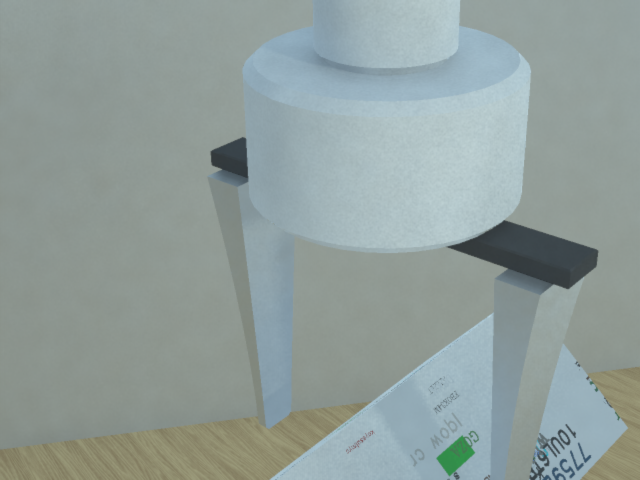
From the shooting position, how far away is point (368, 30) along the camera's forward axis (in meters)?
0.28

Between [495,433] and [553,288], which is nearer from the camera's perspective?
[553,288]

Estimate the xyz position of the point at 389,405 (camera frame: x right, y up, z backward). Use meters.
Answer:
(0.024, -0.057, -0.361)

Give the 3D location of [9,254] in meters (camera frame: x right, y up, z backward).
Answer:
(-0.783, -0.037, -2.648)

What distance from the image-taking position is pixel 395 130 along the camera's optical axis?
267 mm

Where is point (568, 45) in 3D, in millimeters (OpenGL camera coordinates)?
(742, 581, -3137)

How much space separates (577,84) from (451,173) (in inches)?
119.27

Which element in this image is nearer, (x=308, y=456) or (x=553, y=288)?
(x=553, y=288)

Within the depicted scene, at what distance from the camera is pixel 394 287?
3.09 metres

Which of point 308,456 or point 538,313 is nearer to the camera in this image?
point 538,313

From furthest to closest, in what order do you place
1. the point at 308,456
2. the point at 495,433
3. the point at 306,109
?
the point at 308,456 > the point at 495,433 > the point at 306,109

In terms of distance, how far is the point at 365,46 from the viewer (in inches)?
10.99

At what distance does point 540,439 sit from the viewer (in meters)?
0.39

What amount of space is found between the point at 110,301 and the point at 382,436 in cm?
248.9

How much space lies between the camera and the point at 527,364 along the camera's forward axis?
29.4cm

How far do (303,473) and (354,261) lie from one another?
2690 millimetres

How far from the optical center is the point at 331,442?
0.34 metres

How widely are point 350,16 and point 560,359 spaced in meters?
0.19

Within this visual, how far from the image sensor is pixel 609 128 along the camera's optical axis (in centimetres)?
325.5

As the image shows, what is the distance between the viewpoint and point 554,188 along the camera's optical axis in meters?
3.22

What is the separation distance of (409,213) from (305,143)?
33 mm

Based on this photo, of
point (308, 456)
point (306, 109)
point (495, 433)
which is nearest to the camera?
point (306, 109)

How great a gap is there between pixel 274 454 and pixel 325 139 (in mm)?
2549
